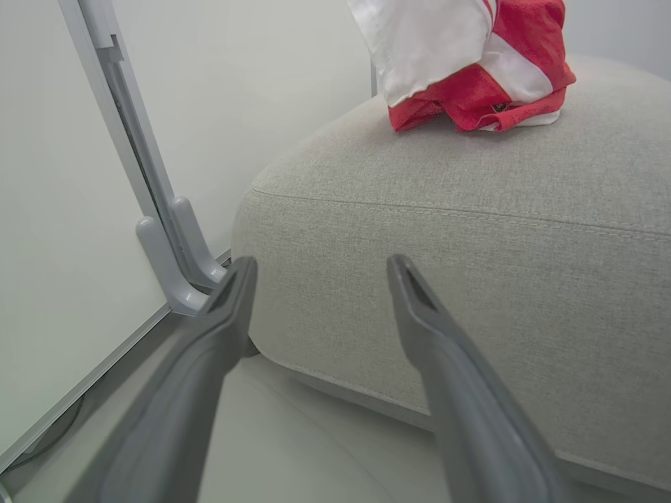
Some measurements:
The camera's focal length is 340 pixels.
I'd like to know which is nearer the camera: the striped garment at pixel (x=477, y=70) or the point at (x=214, y=191).
The striped garment at pixel (x=477, y=70)

From the camera's point of view, which is nearer: the point at (x=348, y=31) or the point at (x=593, y=369)?
The point at (x=593, y=369)

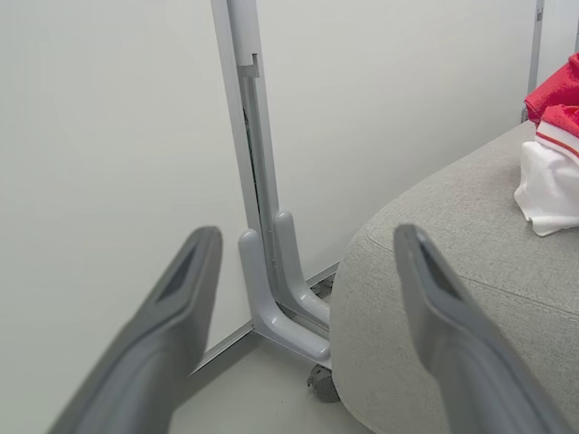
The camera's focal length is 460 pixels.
I'd like to know which is nearer the camera: the point at (x=51, y=390) or the point at (x=228, y=134).
The point at (x=51, y=390)

From the camera's point of view, which is nearer: the point at (x=442, y=107) or the point at (x=96, y=239)?
The point at (x=96, y=239)

